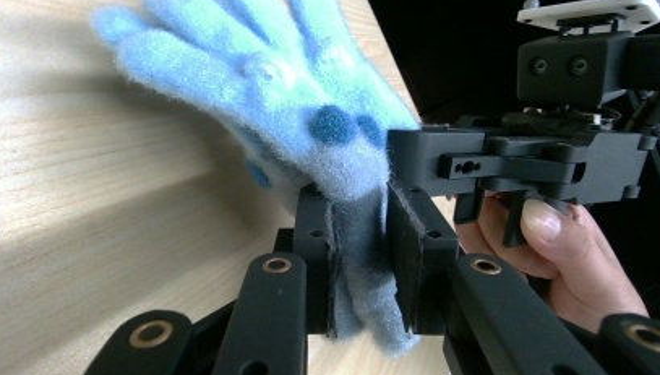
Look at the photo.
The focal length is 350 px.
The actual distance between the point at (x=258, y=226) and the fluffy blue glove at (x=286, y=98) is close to 71 mm.
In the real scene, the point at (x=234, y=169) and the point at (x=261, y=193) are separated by 17 mm, point to point.
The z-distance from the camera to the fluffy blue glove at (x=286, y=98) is 91 mm.
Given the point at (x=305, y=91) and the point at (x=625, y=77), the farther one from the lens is the point at (x=625, y=77).
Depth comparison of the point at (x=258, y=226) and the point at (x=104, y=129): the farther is the point at (x=258, y=226).
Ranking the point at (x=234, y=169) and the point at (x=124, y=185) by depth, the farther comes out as the point at (x=234, y=169).
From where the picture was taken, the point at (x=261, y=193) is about 155 mm away.
